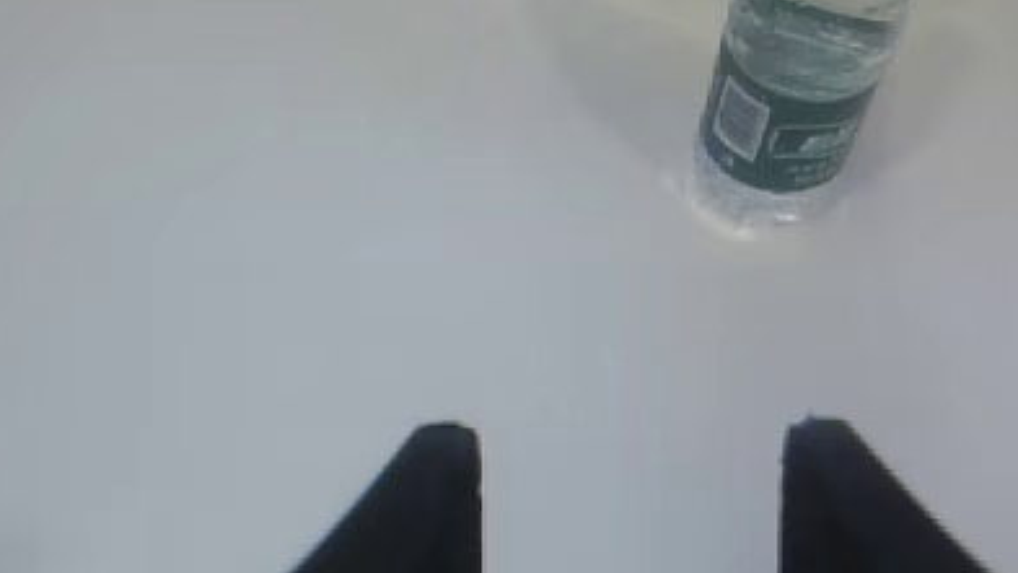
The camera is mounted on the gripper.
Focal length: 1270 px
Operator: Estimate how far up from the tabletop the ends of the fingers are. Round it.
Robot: 0.29 meters.
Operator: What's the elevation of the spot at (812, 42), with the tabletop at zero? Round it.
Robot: 0.11 meters.
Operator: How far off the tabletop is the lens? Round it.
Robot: 0.40 meters.
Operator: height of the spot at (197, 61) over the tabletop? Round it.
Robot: 0.00 meters.
